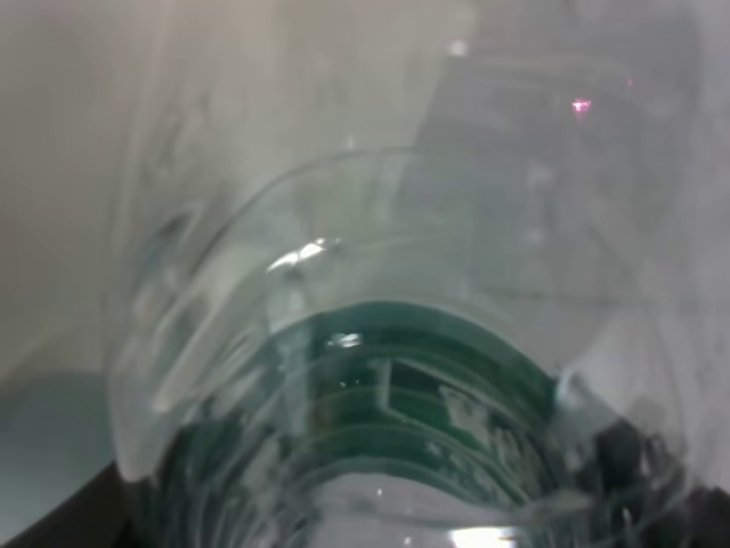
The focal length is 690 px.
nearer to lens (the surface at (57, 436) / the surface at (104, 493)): The surface at (104, 493).
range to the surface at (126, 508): 9.8 centimeters.
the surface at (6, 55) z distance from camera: 20.7 centimeters.
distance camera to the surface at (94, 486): 8.7 centimeters.
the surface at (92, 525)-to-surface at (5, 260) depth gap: 13.2 centimeters.
